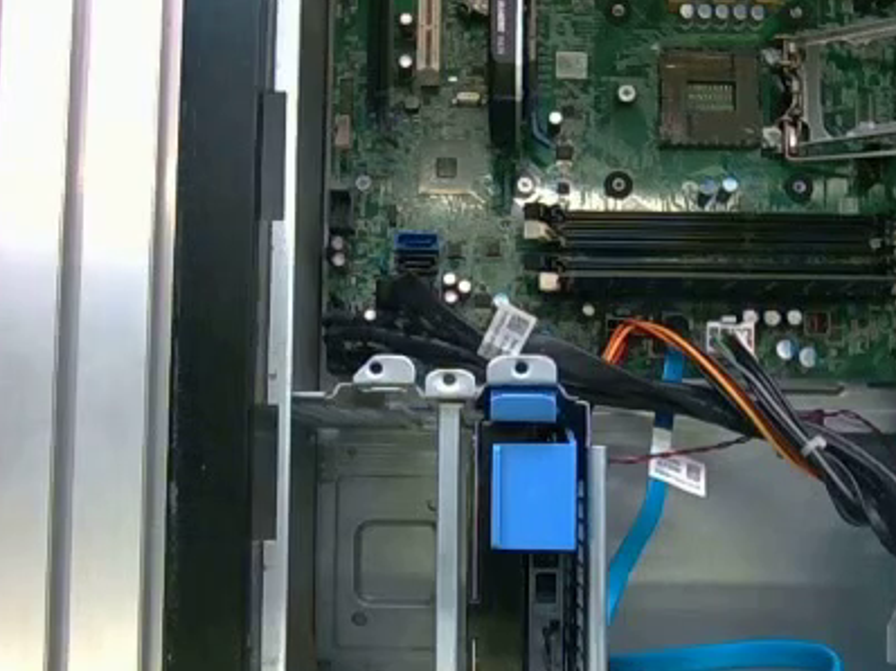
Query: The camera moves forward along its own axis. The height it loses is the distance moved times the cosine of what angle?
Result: 10°.
